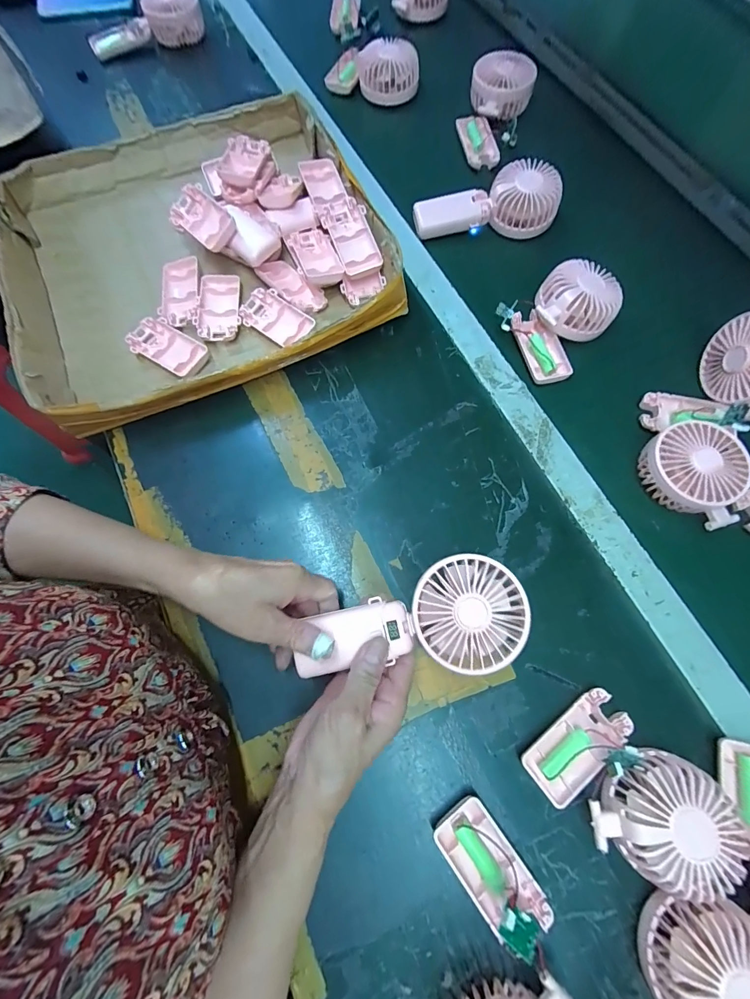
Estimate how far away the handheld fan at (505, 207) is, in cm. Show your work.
Edge pixels: (413, 204), (560, 204)
Actual span ≈ 18.4 cm
Span in pixels = 560 − 413 = 147 px
Focal length ≈ 390 px
Depth = focal length × actual span / span in pixels = 390 × 18.4 / 147 = 48.8 cm
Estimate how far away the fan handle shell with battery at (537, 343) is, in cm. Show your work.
Edge pixels: (518, 312), (550, 384)
Actual span ≈ 9.0 cm
Span in pixels = √((550 − 518)² + (384 − 312)²) = 79 px
Depth = focal length × actual span / span in pixels = 390 × 9.0 / 79 = 44.4 cm
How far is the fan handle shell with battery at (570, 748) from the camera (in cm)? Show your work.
Edge pixels: (625, 712), (543, 793)
Actual span ≈ 9.4 cm
Span in pixels = √((625 − 543)² + (793 − 712)²) = 115 px
Depth = focal length × actual span / span in pixels = 390 × 9.4 / 115 = 31.9 cm
